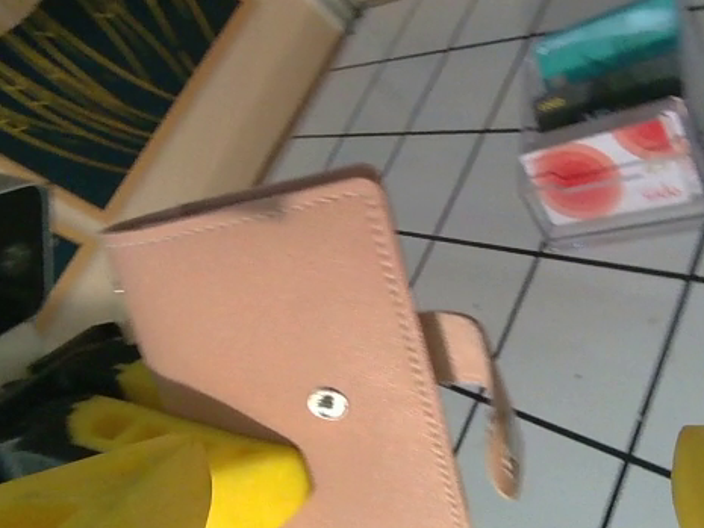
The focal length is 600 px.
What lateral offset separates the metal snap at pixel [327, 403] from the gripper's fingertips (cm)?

The left/right gap between the gripper fingers and the metal snap at pixel [327, 403] measures 2.5 cm to the left.

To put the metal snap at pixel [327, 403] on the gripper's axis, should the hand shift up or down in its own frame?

For pointing at the metal snap at pixel [327, 403], the required vertical shift in the gripper's own frame is down.

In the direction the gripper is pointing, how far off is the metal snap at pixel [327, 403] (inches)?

Along the gripper's pointing direction, the metal snap at pixel [327, 403] lies ahead of the fingertips by 1.7 in.

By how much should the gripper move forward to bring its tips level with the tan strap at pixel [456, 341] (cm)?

Along the tool axis, the tan strap at pixel [456, 341] sits beyond the tool tip by 5.3 cm.

